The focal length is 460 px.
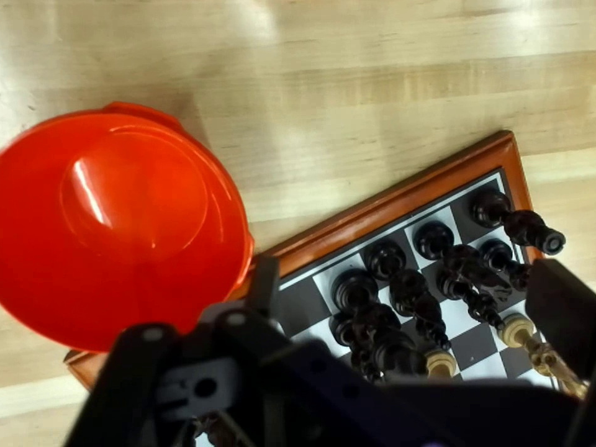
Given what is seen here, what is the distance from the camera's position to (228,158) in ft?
1.058

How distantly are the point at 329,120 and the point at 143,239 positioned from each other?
0.158 meters

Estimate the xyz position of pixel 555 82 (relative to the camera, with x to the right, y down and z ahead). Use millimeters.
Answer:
(202, -111, 347)

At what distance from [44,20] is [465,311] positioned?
367 millimetres

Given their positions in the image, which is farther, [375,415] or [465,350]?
[465,350]

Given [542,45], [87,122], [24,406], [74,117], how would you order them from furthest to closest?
[24,406]
[542,45]
[87,122]
[74,117]

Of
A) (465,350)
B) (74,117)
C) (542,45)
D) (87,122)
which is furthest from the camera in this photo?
(465,350)

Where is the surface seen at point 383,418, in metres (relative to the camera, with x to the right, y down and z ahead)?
(0.014, 0.032, 0.074)

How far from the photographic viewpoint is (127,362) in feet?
0.322

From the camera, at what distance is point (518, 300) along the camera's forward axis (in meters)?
0.387

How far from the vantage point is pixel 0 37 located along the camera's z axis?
0.277 m

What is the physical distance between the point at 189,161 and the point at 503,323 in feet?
0.790

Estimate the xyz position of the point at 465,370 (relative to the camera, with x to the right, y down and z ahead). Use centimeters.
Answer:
(15.2, 13.3, 40.4)

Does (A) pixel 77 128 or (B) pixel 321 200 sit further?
(B) pixel 321 200

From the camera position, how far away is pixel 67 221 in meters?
0.312

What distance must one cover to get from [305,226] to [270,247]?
0.101 ft

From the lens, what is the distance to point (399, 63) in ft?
1.052

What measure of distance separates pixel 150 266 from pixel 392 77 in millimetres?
219

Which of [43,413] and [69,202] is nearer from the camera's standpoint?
[69,202]

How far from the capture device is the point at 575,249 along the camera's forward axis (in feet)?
1.331

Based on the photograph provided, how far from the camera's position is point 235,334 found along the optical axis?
10.8cm

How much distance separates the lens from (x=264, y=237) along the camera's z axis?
0.346 meters

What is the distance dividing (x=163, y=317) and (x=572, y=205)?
348 mm
